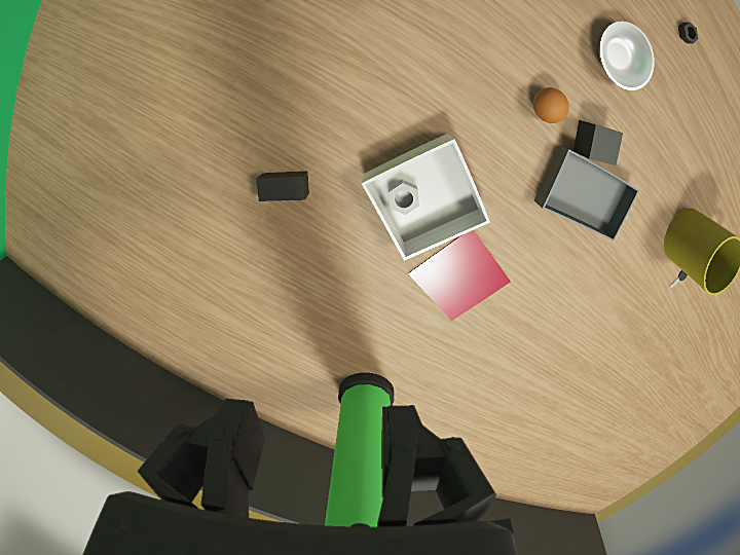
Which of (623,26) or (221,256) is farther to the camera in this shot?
(221,256)

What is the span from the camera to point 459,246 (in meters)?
0.427

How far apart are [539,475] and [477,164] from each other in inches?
30.20

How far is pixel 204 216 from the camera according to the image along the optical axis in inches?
16.57

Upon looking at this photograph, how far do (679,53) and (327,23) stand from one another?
17.41 inches

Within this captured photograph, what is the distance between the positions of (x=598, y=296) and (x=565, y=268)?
0.283 ft

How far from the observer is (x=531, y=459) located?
683 millimetres

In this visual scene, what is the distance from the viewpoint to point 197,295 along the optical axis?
1.588 ft

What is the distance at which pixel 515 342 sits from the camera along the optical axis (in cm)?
50.5

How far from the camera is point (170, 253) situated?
17.72 inches

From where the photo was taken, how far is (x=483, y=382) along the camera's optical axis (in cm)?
55.0

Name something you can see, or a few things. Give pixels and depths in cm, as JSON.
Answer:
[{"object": "block", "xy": [283, 186], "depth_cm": 37.4}, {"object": "ball", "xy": [551, 105], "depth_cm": 30.2}, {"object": "nut", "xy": [406, 206], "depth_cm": 39.2}, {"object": "tray", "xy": [436, 196], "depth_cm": 39.6}, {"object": "bowl", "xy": [626, 56], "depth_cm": 28.7}, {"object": "tile", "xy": [459, 275], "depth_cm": 44.8}]

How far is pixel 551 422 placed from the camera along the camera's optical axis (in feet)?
2.004

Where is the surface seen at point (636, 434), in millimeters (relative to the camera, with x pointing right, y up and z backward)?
(658, -387, -655)

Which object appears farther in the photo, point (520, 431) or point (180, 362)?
point (520, 431)

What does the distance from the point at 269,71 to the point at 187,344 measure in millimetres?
437

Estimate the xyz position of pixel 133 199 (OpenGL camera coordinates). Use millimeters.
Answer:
(-324, 106, -409)

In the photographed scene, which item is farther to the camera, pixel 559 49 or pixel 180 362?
pixel 180 362
